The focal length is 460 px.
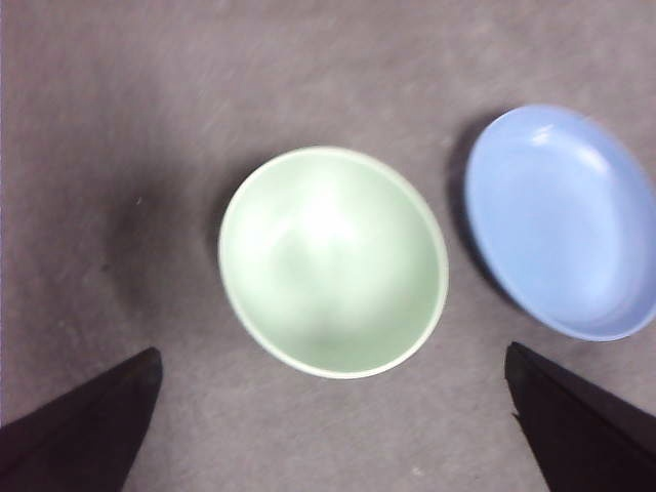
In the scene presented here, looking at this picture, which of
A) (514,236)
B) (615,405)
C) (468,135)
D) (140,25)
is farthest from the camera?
(468,135)

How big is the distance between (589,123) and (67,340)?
436mm

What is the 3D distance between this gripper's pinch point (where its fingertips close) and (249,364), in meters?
0.177

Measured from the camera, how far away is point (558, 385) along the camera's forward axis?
96 mm

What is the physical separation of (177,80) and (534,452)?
0.313m

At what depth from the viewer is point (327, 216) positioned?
0.316 metres

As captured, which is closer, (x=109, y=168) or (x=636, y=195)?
(x=109, y=168)

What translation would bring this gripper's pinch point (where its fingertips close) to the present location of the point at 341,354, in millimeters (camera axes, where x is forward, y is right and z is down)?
(146, 2, 33)

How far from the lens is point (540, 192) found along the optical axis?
399 mm

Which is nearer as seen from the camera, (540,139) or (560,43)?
(540,139)

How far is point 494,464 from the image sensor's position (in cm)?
31.7

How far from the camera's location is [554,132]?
0.414 metres

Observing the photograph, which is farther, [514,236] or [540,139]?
[540,139]

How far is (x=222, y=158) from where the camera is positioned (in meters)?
0.319

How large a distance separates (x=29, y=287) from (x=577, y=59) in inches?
20.38

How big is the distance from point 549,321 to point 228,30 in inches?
12.67

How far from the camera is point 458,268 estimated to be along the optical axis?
355 millimetres

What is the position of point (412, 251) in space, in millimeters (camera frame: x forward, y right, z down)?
(305, 50, 3)

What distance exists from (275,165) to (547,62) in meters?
0.341

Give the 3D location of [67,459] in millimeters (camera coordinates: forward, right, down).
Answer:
(86, -50, 39)

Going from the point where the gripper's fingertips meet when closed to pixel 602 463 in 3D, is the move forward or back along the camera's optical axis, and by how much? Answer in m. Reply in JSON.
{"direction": "back", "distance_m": 0.039}

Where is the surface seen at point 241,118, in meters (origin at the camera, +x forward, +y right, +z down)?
(0.332, -0.067, -0.092)

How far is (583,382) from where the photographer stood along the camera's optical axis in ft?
0.320

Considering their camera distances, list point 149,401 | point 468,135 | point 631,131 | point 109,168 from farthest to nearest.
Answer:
point 631,131 > point 468,135 > point 109,168 > point 149,401

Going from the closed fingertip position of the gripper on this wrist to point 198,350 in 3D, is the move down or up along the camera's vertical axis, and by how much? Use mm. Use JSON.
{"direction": "down", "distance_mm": 32}

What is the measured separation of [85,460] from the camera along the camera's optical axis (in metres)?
0.092

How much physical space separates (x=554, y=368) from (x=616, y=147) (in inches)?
15.45
